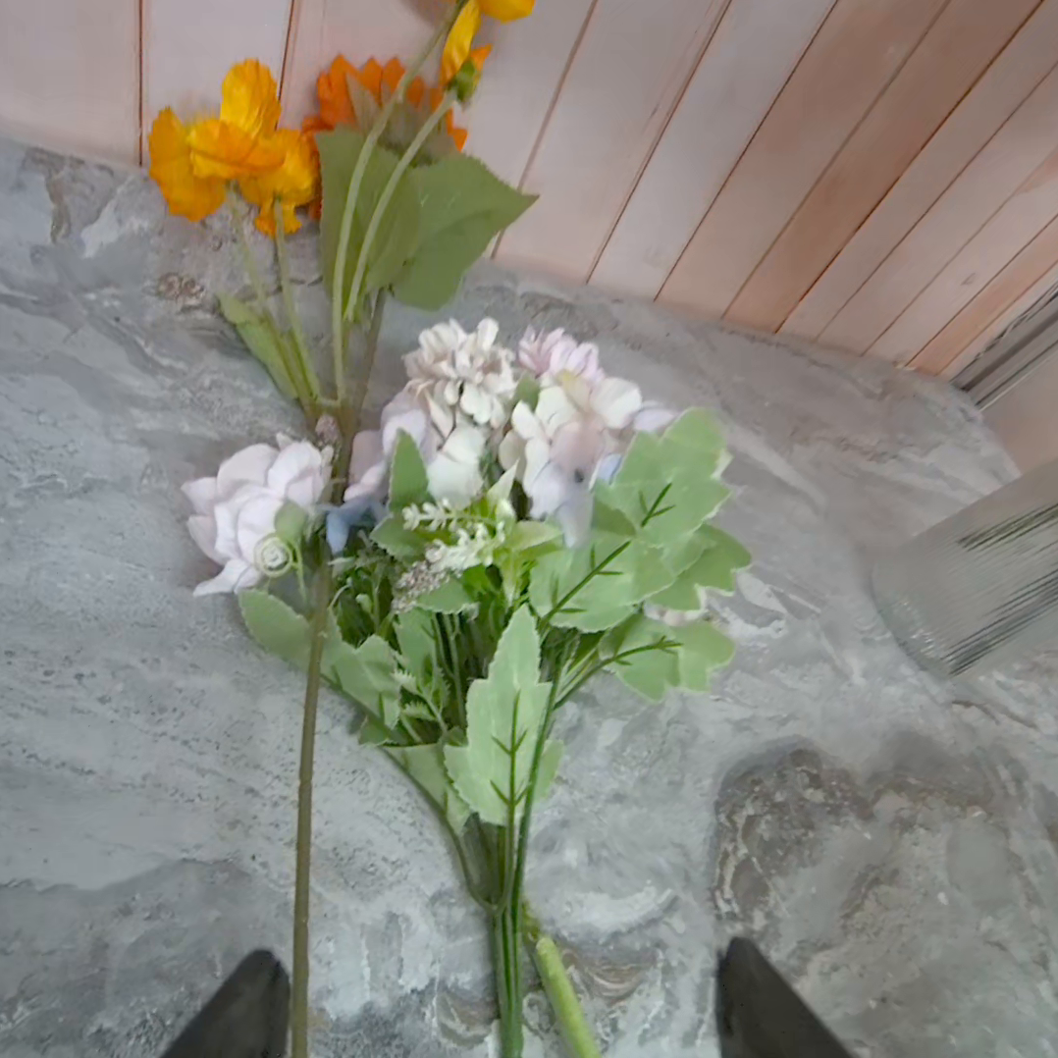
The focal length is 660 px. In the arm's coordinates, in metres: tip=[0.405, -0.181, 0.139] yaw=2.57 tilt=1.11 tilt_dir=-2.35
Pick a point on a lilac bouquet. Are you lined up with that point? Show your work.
Lilac bouquet: at (493, 483)
Spot straight below the gripper: (320, 1037)
Offset right in the picture ≈ 0.021 m
Offset up in the picture ≈ 0.142 m
Picture right, in the arm's axes = (cos(yaw), sin(yaw)) = (cos(2.57), sin(2.57)) = (-0.841, 0.541)
Picture up, in the arm's axes = (-sin(yaw), cos(yaw)) = (-0.541, -0.841)
Move = offset right * picture right + offset up * picture up = 0.021 * (-0.841, 0.541) + 0.142 * (-0.541, -0.841) = (-0.094, -0.108) m
Goal = tip + move = (0.405, -0.181) + (-0.094, -0.108) = (0.311, -0.289) m
Distance to move = sqrt((-0.094)^2 + (-0.108)^2) = 0.143 m
Lined up (within 0.02 m)? 0.143 >= 0.02, so no
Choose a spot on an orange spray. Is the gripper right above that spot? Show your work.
Orange spray: at (238, 147)
Spot straight below the gripper: (320, 1037)
Offset right in the picture ≈ -0.089 m
Offset up in the picture ≈ 0.294 m
Picture right, in the arm's axes = (cos(yaw), sin(yaw)) = (cos(2.57), sin(2.57)) = (-0.841, 0.541)
Picture up, in the arm's axes = (-sin(yaw), cos(yaw)) = (-0.541, -0.841)
Move = offset right * picture right + offset up * picture up = -0.089 * (-0.841, 0.541) + 0.294 * (-0.541, -0.841) = (-0.084, -0.295) m
Goal = tip + move = (0.405, -0.181) + (-0.084, -0.295) = (0.321, -0.476) m
Distance to move = sqrt((-0.084)^2 + (-0.295)^2) = 0.307 m
Lined up (within 0.02 m)? 0.307 >= 0.02, so no
